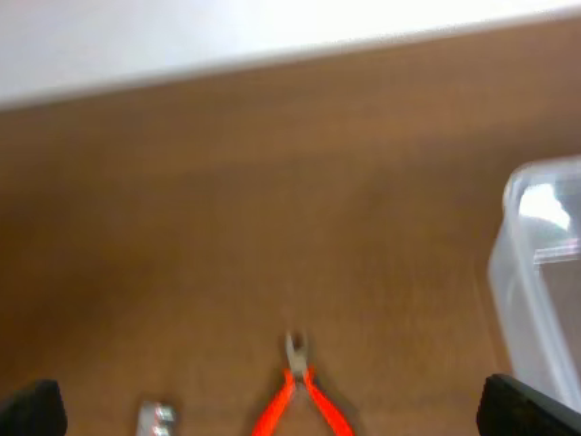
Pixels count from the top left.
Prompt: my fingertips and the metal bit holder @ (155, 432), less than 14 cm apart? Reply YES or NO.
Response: NO

